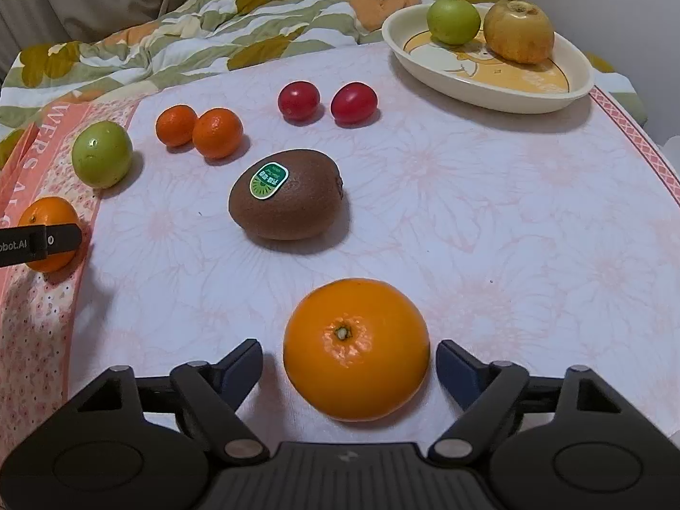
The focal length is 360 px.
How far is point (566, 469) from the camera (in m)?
0.044
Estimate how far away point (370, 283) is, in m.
0.130
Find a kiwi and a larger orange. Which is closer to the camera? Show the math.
Kiwi: at (287, 196), depth: about 16.9 cm
Larger orange: at (356, 341), depth: about 11.1 cm
Compare the depths: 11.1 < 16.9
Answer: larger orange
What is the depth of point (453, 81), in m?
0.222
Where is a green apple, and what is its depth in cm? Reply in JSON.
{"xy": [101, 153], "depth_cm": 21.2}
